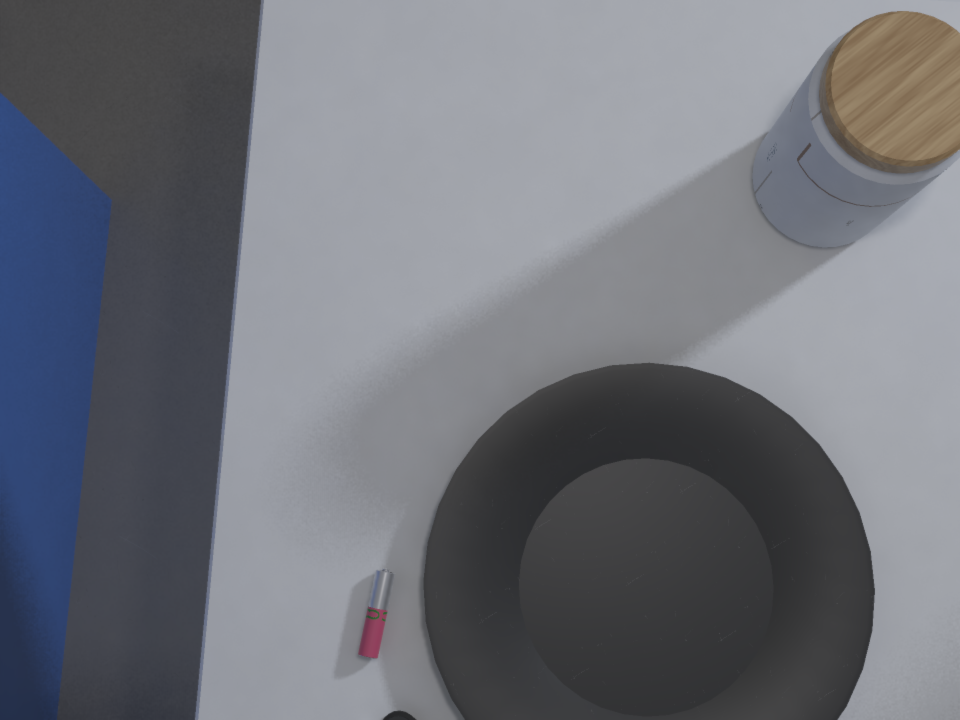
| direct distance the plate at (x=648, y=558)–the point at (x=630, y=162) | 8 in |
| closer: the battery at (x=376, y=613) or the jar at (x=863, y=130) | the jar |
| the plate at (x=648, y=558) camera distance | 28 in |
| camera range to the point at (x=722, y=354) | 28 in |
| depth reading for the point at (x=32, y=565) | 47 in |
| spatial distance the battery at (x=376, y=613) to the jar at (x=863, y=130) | 13 in |
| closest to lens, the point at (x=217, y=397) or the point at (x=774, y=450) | the point at (x=774, y=450) |
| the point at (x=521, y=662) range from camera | 27 in |
